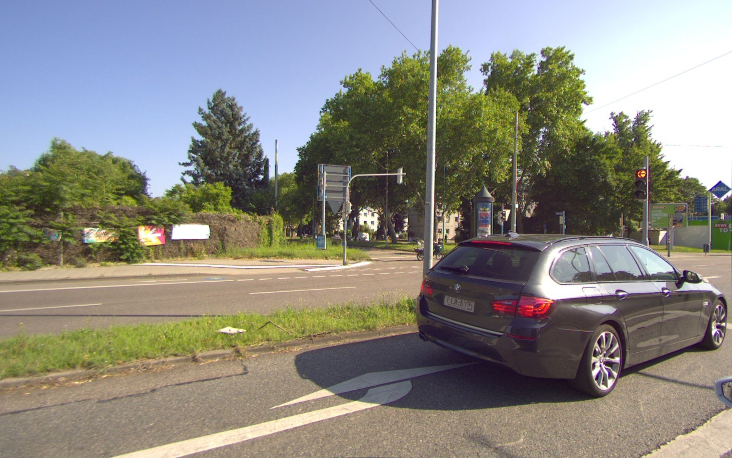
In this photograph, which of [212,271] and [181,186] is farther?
[181,186]

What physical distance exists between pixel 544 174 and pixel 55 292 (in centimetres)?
5180

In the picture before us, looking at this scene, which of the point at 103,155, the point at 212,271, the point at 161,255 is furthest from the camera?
the point at 103,155

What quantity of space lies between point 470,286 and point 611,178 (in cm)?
5068

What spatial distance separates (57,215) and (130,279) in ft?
18.7

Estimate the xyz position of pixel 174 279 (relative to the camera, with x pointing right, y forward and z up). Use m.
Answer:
(-5.80, 11.18, -1.37)

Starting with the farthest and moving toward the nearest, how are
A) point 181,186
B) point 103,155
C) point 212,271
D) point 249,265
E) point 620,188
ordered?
point 620,188 → point 103,155 → point 181,186 → point 249,265 → point 212,271

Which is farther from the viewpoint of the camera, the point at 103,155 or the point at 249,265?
the point at 103,155

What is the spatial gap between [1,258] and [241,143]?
2559 cm

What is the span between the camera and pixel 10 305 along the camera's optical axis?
271 inches

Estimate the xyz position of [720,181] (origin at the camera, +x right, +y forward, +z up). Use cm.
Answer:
(4139, 4418, 567)

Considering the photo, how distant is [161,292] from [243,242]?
1391 centimetres

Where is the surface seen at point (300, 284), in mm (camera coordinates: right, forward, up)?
(-1847, 10110, -1366)

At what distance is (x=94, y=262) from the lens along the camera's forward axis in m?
15.0

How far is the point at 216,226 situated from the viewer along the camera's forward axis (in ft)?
67.5

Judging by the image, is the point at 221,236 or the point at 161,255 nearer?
the point at 161,255

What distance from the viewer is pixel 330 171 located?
82.5ft

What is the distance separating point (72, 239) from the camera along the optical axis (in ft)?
47.2

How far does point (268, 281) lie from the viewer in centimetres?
1096

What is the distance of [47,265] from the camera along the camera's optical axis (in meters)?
13.6

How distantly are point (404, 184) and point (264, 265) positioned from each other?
84.1 ft

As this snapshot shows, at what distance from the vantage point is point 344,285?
32.9ft

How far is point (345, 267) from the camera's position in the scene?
16.3 meters
